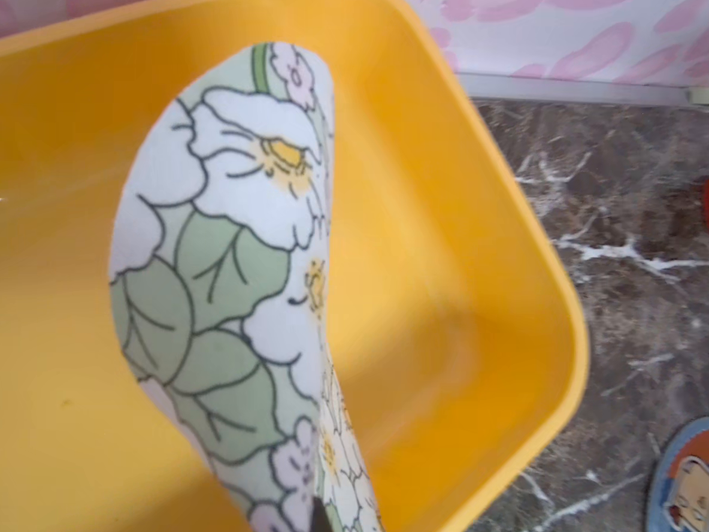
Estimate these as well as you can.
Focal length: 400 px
The camera is separated from the surface at (475, 431) by 22 centimetres.
Between the surface at (523, 203) and the surface at (61, 93), the one more in the foreground is the surface at (61, 93).
The estimated depth of the surface at (229, 25) from the camera is 20 centimetres.
The surface at (671, 433) sits 34 centimetres from the camera.
The distance between the camera and the surface at (257, 9) comes out to 20 centimetres.
